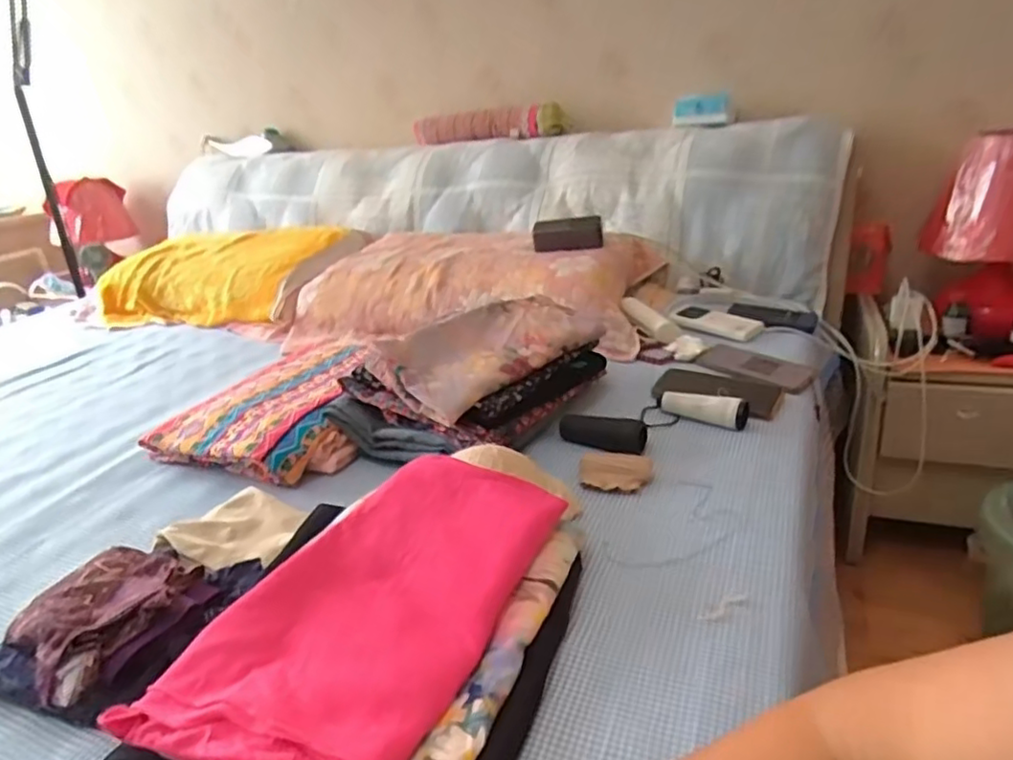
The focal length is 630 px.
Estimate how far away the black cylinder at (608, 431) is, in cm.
76.9
